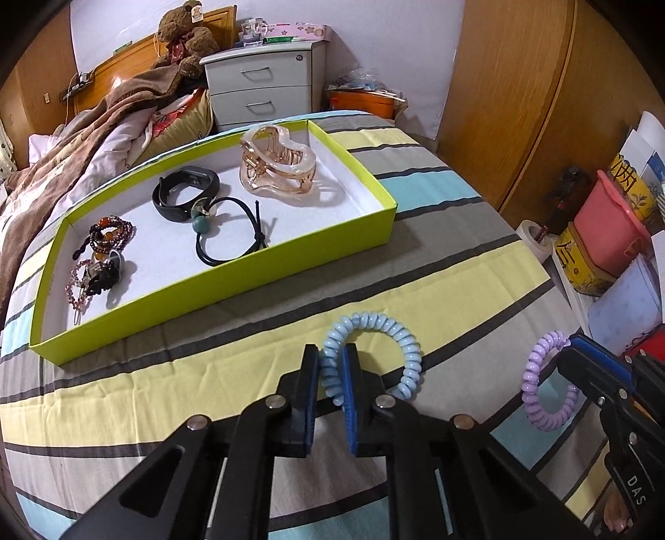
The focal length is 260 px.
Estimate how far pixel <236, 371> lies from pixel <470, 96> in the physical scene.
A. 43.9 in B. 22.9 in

A

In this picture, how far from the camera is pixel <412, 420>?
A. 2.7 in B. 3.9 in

A

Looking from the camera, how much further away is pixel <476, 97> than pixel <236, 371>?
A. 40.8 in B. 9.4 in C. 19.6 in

C

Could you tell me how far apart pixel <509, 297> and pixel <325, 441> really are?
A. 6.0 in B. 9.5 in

A

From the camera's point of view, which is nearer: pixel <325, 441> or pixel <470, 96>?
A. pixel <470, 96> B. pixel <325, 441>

B

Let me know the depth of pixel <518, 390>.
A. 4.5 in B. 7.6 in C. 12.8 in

A

